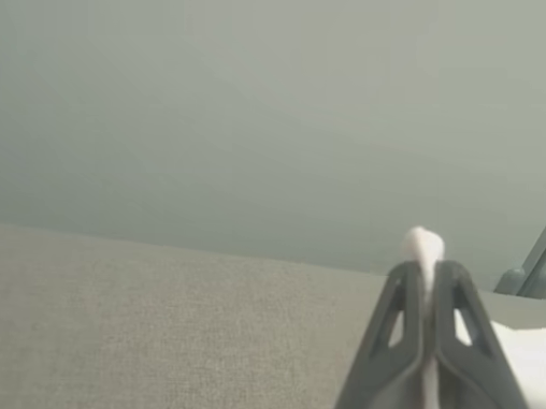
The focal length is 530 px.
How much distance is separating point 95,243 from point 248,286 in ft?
0.314

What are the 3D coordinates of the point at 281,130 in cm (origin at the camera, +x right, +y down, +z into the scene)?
(1.1, -8.3, 63.2)

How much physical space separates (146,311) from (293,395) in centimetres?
9.4

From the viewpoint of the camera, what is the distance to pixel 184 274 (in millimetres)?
360

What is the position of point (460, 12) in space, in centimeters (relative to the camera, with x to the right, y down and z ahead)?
(20.4, -21.7, 57.3)

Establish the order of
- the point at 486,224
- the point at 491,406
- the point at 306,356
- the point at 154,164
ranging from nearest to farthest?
the point at 491,406
the point at 306,356
the point at 154,164
the point at 486,224

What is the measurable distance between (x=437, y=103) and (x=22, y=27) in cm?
41.8

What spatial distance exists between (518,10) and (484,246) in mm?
340

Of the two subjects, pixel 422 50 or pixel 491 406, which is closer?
pixel 491 406

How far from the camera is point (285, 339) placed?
0.318 meters

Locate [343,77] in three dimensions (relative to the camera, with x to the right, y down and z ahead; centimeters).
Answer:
(7.8, -14.1, 60.4)

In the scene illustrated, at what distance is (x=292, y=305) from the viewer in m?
0.352

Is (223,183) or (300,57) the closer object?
(300,57)

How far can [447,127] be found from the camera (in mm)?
643

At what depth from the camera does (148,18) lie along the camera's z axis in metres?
0.565

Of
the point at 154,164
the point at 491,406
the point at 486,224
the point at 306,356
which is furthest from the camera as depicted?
the point at 486,224

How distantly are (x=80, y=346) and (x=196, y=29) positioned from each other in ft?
1.230

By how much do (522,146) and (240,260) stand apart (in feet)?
1.509

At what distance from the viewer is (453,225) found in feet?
2.356

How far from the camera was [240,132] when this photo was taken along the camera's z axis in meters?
0.631

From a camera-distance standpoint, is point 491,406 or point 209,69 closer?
point 491,406

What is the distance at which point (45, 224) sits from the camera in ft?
2.191

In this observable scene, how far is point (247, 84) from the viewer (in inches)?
23.72
